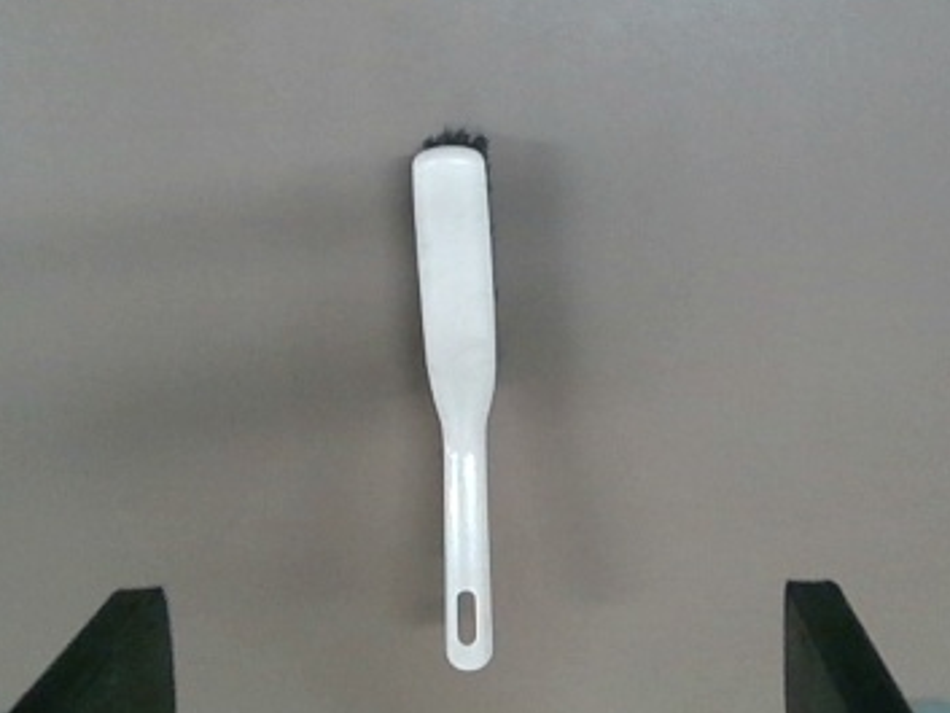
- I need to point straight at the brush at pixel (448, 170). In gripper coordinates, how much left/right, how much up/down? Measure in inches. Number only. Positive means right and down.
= [-1.5, -1.6]
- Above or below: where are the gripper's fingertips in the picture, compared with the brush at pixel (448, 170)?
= below
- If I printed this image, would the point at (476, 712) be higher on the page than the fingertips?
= no
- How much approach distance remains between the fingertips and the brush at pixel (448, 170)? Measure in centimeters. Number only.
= 38.9
